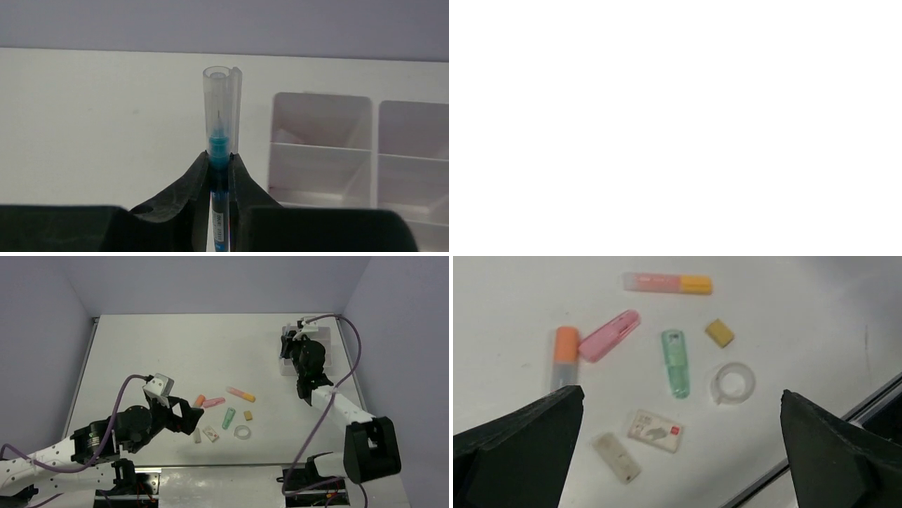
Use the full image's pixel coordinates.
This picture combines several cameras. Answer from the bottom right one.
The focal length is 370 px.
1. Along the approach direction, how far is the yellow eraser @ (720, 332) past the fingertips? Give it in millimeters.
238 mm
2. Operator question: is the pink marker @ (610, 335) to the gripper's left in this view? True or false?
True
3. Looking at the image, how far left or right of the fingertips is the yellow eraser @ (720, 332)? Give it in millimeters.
38 mm right
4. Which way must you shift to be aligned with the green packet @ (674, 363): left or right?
Left
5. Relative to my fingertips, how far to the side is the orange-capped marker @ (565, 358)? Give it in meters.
0.135 m left
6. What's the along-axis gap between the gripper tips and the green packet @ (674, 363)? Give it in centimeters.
18.6 cm
